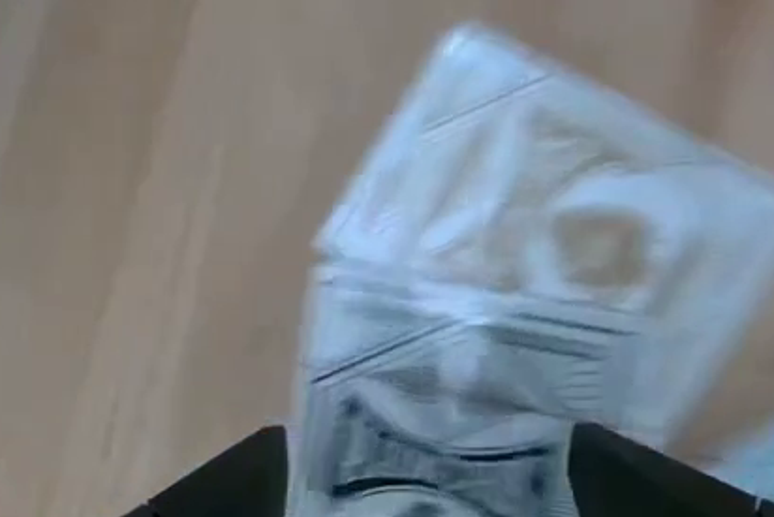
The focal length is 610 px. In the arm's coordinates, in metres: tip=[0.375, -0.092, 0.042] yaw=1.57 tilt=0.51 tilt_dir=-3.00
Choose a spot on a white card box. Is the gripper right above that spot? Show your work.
White card box: at (448, 472)
Going straight down, the gripper lands at: (423, 443)
Error right in the image ≈ 0.005 m
Error up in the image ≈ -0.005 m
Image right, in the arm's axes = (cos(yaw), sin(yaw)) = (cos(1.57), sin(1.57)) = (0.001, 1.000)
Image up, in the arm's axes = (-sin(yaw), cos(yaw)) = (-1.000, 0.001)
Move = error right · image right + error up · image up = 0.005 · (0.001, 1.000) + (-0.005) · (-1.000, 0.001) = (0.005, 0.005) m
Target = tip + move = (0.375, -0.092) + (0.005, 0.005) = (0.380, -0.087) m
Length of the move = √(0.005² + 0.005²) = 0.007 m
Lined up (within 0.02 m)? 0.007 < 0.02, so yes
